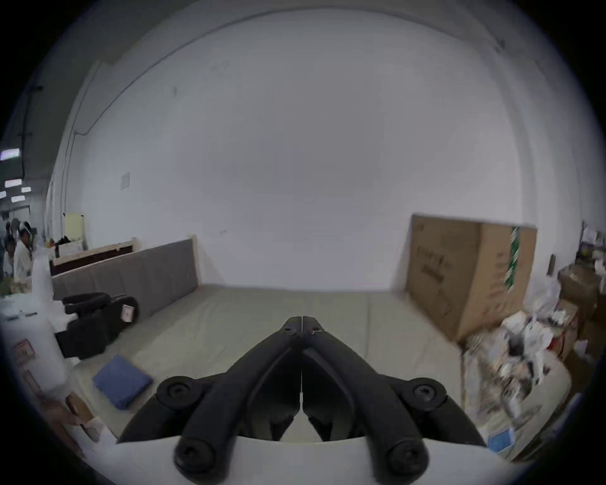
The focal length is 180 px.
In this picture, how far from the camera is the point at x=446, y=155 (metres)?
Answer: About 0.862 metres.
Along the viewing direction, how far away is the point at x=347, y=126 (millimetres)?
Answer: About 943 millimetres.
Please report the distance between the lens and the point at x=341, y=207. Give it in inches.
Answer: About 41.1 inches.
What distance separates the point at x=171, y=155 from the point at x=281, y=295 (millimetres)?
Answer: About 1475 millimetres.
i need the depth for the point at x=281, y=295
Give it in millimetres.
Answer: About 1090 millimetres.
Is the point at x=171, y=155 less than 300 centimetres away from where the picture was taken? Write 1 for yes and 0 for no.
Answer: 1
